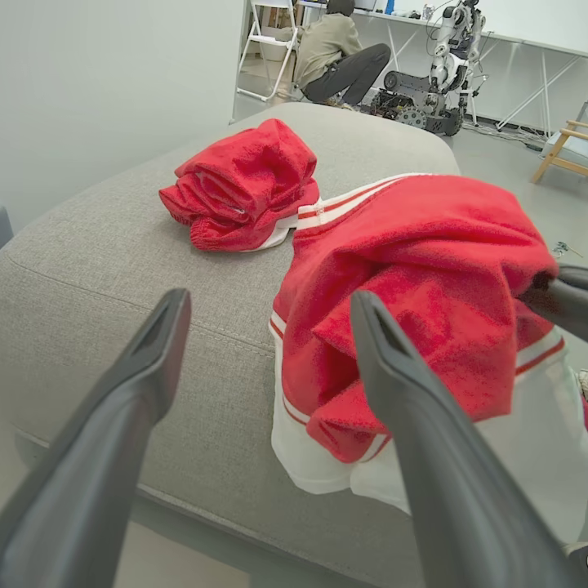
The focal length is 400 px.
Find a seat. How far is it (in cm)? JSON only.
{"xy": [586, 153], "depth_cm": 202.4}
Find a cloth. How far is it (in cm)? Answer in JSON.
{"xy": [245, 184], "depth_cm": 33.4}
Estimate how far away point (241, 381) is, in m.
0.324
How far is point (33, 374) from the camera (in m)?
0.385
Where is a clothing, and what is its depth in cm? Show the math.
Pixel: (350, 74)
Edge pixels: (339, 61), (365, 94)
Span in the image = sqrt((365 - 339)^2 + (94 - 61)^2) = 42 px
Physical span: about 28.6 cm
Distance from the camera = focal length * physical span / span in the image = 400 * 28.6 / 42 = 272.4 cm
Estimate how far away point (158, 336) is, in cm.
8.8
